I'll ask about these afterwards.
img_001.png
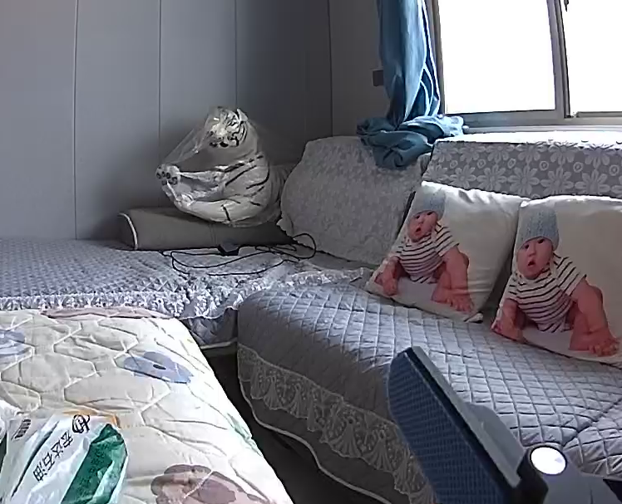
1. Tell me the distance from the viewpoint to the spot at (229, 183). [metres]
2.15 m
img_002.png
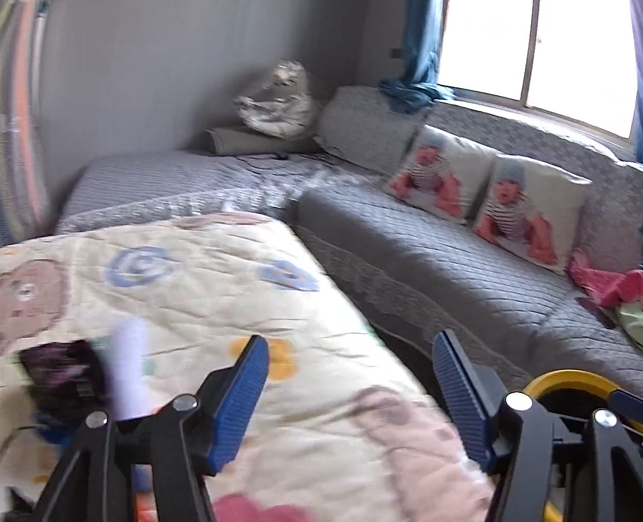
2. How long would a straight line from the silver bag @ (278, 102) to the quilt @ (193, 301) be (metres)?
1.71 m
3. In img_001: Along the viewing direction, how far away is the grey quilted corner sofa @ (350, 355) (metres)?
1.00 m
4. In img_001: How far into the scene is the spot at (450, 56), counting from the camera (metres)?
2.13 m
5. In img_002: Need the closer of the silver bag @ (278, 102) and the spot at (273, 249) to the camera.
The spot at (273, 249)
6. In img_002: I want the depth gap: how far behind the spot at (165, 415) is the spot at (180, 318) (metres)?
0.27 m
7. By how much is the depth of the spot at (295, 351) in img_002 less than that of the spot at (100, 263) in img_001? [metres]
1.35 m
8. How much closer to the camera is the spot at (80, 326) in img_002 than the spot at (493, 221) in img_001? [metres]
1.01 m
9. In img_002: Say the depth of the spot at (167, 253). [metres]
0.46 m
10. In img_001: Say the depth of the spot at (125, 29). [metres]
2.02 m
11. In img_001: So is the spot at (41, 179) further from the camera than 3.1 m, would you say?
No
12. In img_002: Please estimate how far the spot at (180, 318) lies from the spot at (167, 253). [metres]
0.16 m
